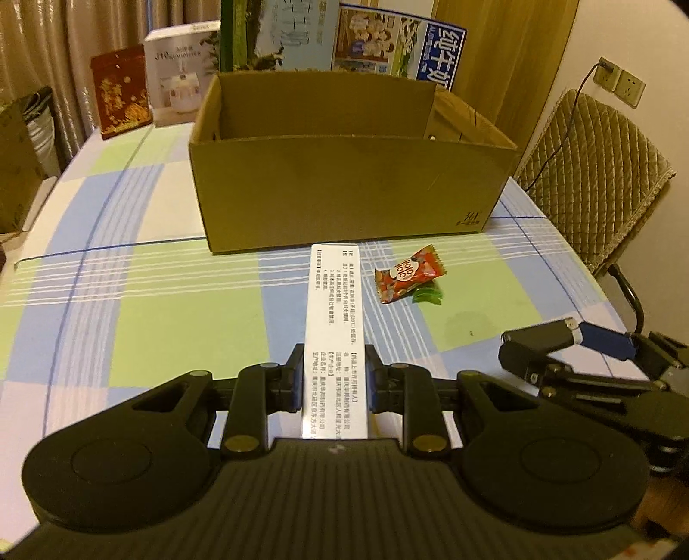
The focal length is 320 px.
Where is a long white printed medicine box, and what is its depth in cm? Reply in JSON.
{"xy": [333, 310], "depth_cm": 14.5}
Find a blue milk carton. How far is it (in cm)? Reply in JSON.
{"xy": [398, 45], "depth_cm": 52.0}
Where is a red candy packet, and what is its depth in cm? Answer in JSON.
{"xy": [409, 273], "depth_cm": 30.3}
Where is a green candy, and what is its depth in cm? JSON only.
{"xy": [427, 295], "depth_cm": 31.9}
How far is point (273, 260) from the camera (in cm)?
32.9
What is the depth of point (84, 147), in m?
0.44
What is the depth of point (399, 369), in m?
0.10
